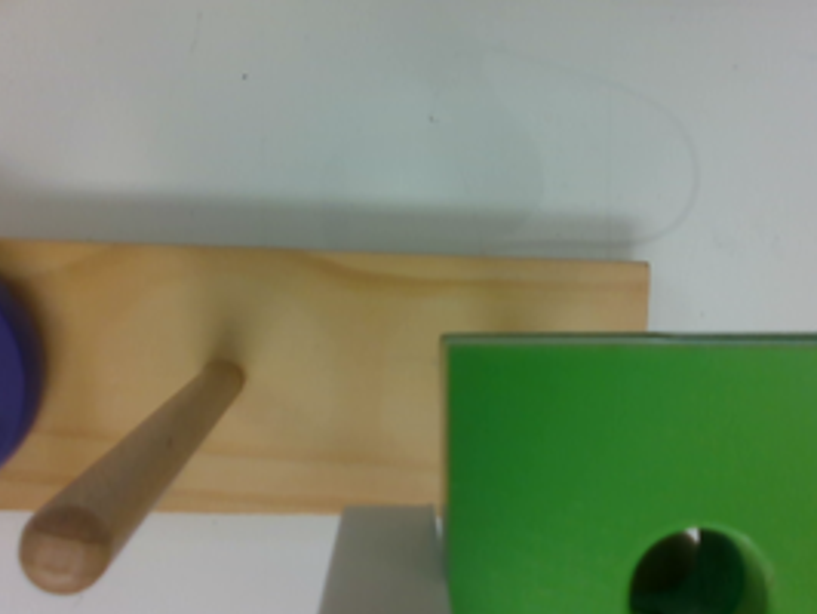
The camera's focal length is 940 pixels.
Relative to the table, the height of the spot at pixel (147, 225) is 0 cm.
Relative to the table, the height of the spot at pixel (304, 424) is 2 cm.
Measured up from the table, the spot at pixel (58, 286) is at 2 cm.
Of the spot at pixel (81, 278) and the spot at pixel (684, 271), the spot at pixel (684, 271) is lower.
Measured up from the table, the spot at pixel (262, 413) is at 2 cm.
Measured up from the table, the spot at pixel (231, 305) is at 2 cm.
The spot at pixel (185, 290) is 2 cm above the table.
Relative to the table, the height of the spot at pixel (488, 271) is 2 cm.
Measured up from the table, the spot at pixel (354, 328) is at 2 cm.
